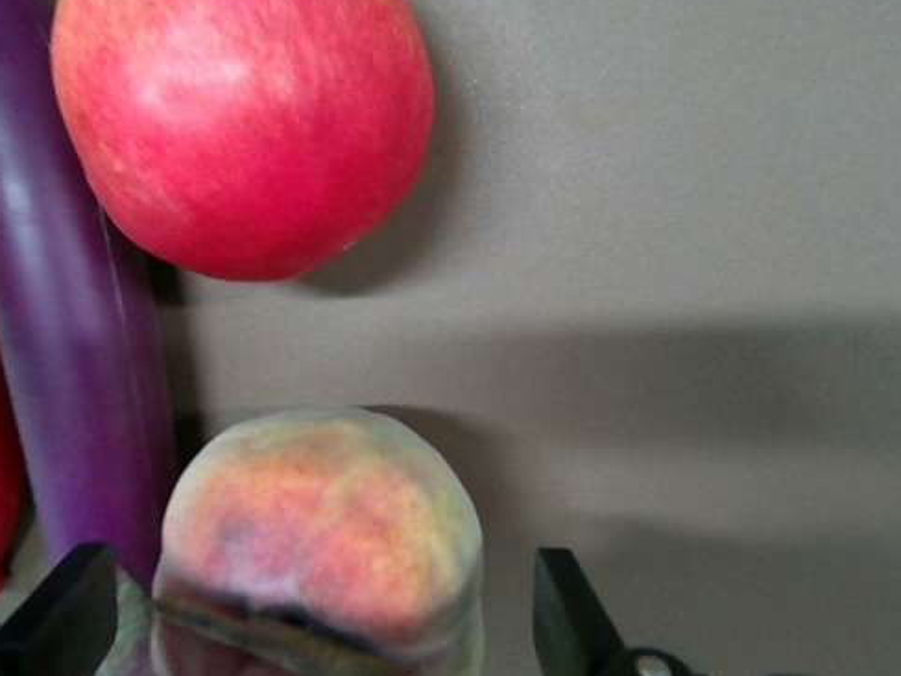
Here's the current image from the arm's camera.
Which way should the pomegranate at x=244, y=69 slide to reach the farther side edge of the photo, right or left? right
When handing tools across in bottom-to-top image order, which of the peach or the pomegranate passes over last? the pomegranate
